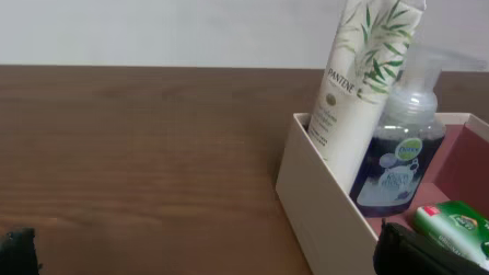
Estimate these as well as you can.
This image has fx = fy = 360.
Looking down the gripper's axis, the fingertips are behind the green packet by 16.5 cm.
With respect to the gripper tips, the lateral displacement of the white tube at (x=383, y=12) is 12.1 cm right.
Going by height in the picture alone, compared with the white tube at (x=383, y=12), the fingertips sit lower.
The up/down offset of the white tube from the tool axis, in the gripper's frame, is 3.2 cm up.
